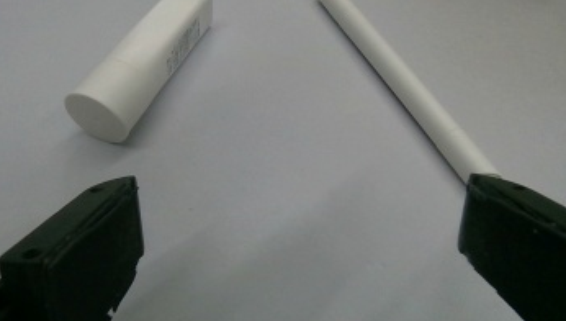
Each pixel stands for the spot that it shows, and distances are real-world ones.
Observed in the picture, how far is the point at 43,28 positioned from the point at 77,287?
0.164 meters

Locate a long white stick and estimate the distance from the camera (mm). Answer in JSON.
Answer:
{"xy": [409, 87], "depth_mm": 171}

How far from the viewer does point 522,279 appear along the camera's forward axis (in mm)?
73

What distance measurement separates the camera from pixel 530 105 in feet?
0.632

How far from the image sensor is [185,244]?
12.2cm

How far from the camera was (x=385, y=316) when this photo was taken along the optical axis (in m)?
0.119

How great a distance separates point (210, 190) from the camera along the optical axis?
135 mm

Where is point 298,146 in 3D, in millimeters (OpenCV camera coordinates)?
(6, -6, 154)

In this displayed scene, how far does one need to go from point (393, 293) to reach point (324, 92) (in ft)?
0.315

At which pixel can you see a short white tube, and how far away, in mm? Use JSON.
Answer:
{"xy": [139, 58], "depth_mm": 139}

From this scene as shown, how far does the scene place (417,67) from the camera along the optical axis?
0.197m

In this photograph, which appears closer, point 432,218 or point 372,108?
point 432,218

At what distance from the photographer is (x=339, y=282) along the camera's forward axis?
0.123 m

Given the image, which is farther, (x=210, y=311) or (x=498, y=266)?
(x=210, y=311)

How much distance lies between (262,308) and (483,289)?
0.263ft

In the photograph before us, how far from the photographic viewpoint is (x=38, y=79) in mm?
153

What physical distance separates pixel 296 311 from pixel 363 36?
0.141 m

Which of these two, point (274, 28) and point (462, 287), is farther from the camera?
point (274, 28)

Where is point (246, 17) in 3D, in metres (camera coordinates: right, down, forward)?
(-0.021, -0.080, 0.200)
